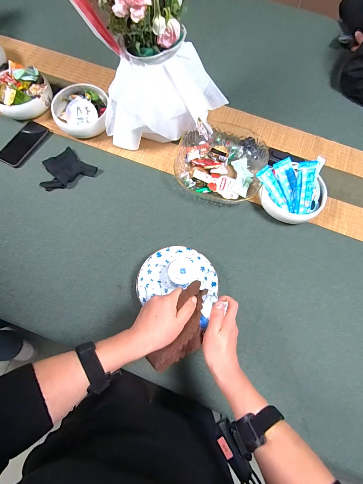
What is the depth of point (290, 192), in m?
0.548
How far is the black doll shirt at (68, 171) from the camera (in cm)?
65.9
